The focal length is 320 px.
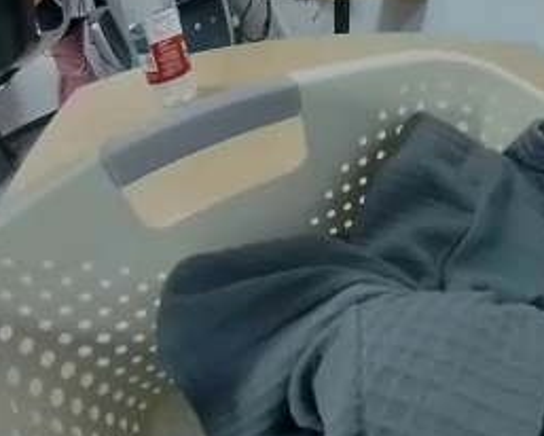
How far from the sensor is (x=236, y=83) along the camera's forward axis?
0.512 meters

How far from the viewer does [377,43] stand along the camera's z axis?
1.918ft

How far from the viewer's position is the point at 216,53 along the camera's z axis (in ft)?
2.114

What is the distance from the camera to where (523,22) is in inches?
25.21

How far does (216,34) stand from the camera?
1099 millimetres
